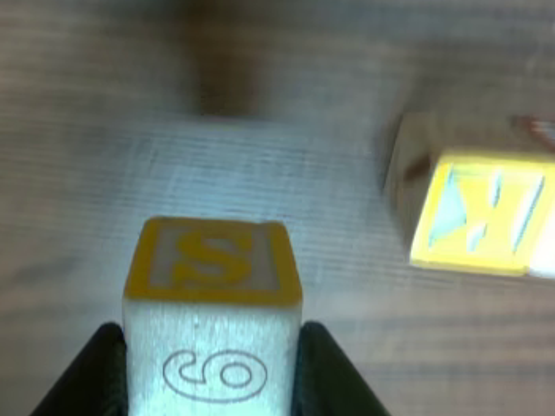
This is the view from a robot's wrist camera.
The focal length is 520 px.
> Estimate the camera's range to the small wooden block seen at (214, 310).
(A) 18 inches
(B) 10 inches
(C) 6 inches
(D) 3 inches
D
